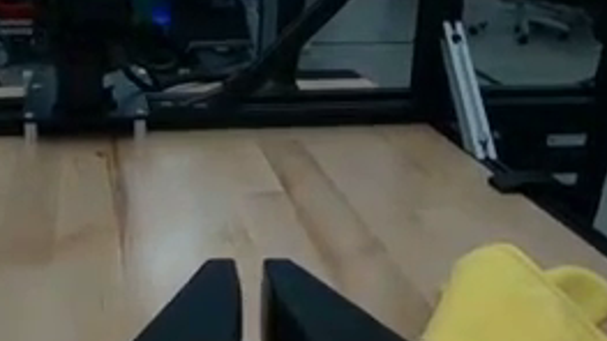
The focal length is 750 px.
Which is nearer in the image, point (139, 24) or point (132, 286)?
point (132, 286)

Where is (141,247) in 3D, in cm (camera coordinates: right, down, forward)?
(-11.4, 5.4, 51.2)

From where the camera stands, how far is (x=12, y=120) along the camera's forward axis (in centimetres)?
70.2

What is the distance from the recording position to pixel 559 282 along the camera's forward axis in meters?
0.459

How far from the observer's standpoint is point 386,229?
568mm

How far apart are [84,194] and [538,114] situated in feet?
1.594

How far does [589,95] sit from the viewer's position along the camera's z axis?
0.855 m

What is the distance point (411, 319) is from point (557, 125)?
0.451m

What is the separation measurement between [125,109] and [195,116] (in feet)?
0.234

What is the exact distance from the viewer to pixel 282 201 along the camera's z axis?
60.0 cm

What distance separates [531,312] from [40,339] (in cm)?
26.2

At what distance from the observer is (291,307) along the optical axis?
3.44 inches

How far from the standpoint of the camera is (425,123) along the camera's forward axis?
0.807 meters

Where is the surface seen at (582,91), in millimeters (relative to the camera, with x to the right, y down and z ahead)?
(297, -86, 860)

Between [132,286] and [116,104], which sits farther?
[116,104]

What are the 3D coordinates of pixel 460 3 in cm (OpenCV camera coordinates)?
(15.1, -16.5, 76.7)

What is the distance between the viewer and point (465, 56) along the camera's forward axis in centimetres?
75.1

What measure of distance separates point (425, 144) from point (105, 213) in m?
0.332

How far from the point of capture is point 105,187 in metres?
0.600

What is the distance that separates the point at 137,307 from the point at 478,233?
0.865ft

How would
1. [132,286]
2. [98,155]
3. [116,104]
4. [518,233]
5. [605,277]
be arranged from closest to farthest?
1. [132,286]
2. [605,277]
3. [518,233]
4. [98,155]
5. [116,104]

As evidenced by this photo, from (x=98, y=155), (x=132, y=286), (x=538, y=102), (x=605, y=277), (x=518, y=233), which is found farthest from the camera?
(x=538, y=102)

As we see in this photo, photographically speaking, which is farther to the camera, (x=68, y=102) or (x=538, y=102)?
(x=538, y=102)
